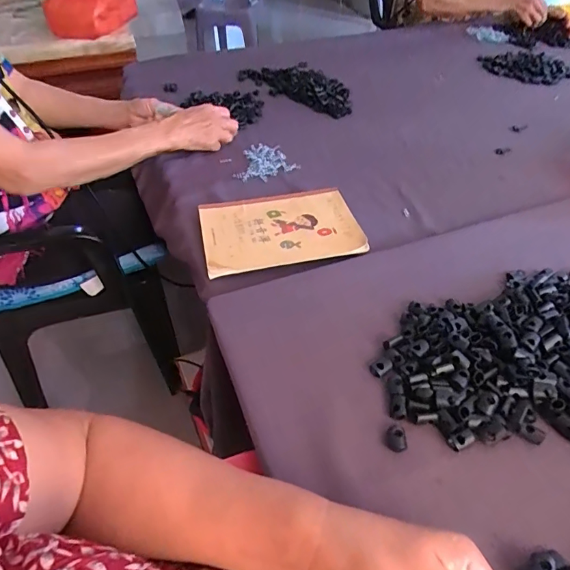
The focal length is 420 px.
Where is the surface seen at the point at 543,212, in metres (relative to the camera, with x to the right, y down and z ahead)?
(0.369, -0.103, 0.603)

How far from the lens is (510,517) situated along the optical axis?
0.325 meters

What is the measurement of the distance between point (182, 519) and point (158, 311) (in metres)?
0.590

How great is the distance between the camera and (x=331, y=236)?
1.865ft

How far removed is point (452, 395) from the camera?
377 millimetres

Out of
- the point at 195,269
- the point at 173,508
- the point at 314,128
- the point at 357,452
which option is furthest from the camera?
the point at 314,128

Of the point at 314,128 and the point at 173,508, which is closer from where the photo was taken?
the point at 173,508

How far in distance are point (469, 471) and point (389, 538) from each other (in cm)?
14.0

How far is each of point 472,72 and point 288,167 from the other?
0.688 meters

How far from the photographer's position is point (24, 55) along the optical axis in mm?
1419

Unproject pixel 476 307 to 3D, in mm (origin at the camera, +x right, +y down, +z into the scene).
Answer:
(207, 24, 457)

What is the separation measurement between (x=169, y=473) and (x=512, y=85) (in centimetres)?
113.5

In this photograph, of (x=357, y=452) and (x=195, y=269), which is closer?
(x=357, y=452)

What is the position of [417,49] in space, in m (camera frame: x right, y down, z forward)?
(0.397, -0.703, 1.260)

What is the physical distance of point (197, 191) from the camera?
2.098ft

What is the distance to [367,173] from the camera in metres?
0.806

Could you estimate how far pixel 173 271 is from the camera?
0.879m

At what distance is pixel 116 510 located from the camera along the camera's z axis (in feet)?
0.906

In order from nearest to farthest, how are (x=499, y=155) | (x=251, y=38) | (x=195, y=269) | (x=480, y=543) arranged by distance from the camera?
1. (x=480, y=543)
2. (x=195, y=269)
3. (x=499, y=155)
4. (x=251, y=38)

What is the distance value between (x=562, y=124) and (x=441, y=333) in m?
0.708

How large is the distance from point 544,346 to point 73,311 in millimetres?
762

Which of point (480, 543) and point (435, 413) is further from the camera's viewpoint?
point (435, 413)

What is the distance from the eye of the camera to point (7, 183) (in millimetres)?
569
